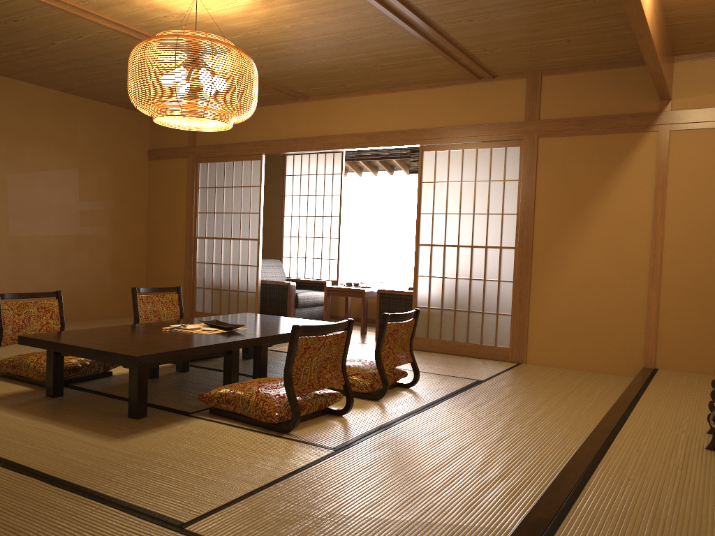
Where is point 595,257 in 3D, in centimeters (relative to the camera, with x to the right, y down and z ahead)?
(195, -18, 505)

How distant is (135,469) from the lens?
2506 millimetres

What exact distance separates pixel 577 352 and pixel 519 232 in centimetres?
111

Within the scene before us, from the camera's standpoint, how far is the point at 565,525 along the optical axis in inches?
75.6

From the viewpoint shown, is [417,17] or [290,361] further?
[417,17]

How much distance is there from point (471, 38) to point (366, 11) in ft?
2.91

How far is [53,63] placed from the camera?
5588mm

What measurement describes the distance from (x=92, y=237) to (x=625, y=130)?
5.65 m

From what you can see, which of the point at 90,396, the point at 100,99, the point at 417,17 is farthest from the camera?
the point at 100,99

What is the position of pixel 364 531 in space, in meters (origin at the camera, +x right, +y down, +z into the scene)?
(0.02, 0.82, 2.03)

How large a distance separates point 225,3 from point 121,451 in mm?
2897

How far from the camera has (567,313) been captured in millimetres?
5177

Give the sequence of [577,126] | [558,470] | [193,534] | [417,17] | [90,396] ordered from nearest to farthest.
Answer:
[193,534] < [558,470] < [90,396] < [417,17] < [577,126]

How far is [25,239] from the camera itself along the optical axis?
6412 millimetres

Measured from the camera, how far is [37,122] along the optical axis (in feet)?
21.1

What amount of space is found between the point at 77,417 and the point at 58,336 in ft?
2.04

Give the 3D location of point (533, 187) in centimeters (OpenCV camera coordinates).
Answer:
(150, -79, 529)

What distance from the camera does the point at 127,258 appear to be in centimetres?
752

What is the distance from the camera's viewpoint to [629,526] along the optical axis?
6.33 feet

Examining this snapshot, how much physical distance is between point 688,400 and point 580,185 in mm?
2040

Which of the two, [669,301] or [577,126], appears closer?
[669,301]

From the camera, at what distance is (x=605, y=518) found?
198cm
